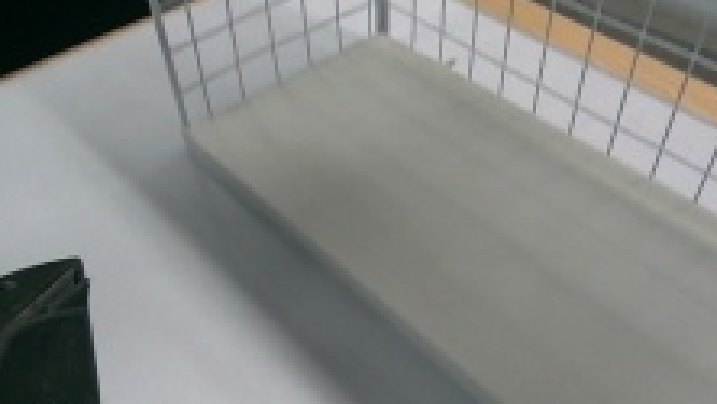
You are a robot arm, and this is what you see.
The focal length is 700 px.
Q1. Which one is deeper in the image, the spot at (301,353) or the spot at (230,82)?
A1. The spot at (230,82), it's more distant.

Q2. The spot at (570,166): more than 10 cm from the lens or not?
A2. Yes

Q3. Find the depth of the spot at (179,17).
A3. 52 cm.

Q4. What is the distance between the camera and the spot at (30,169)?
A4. It's roughly 41 cm from the lens.

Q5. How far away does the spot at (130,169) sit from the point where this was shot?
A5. I'd say 40 cm.

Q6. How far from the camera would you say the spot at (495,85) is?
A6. I'd say 44 cm.

